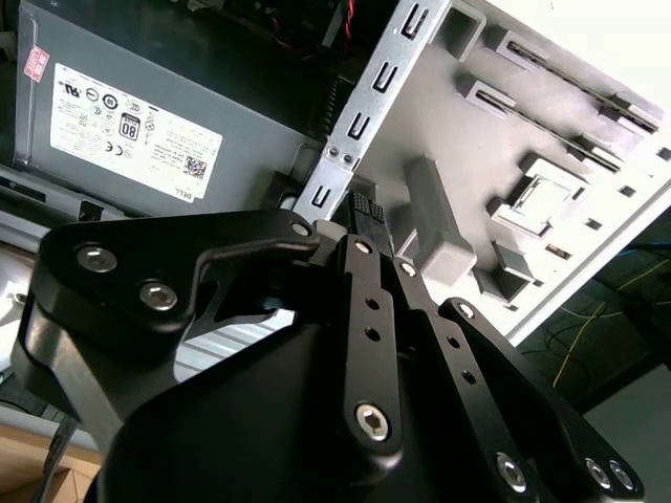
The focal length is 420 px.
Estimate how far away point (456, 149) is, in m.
0.35
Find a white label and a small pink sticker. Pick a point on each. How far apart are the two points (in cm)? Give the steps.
White label: pixel (103, 126), depth ≈ 19.6 cm
Small pink sticker: pixel (38, 58), depth ≈ 18.0 cm
Difference across the image ≈ 3.2 cm
Depth difference = 19.6 − 18.0 = 1.6 cm
Distance = √(difference across the image² + depth difference²) = √(3.2² + 1.6²) = 3.6 cm
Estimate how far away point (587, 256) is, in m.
0.41
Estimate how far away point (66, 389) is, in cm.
7.1
